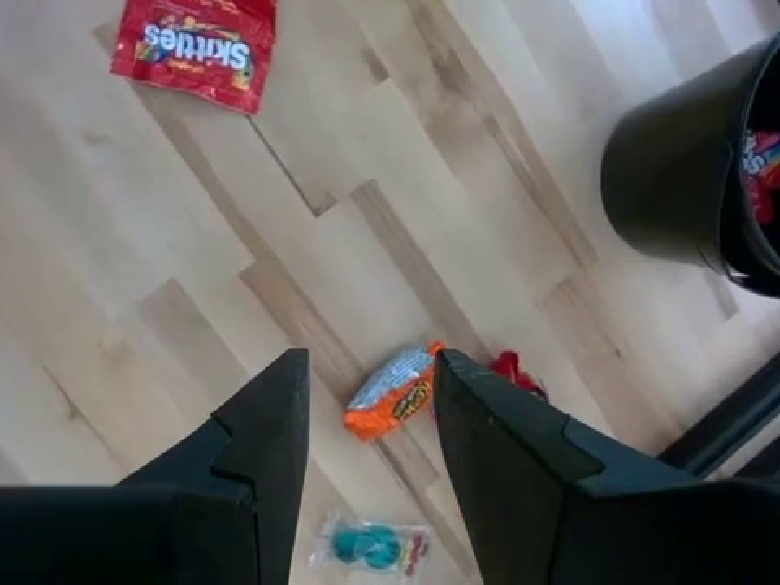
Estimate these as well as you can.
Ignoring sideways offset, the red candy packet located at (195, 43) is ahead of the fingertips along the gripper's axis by 22 centimetres.
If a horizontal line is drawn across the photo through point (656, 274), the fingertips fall below it.
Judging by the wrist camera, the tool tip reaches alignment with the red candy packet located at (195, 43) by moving up.
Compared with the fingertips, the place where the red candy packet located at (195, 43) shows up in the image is higher.
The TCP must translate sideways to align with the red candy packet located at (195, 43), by 9 centimetres to the left.
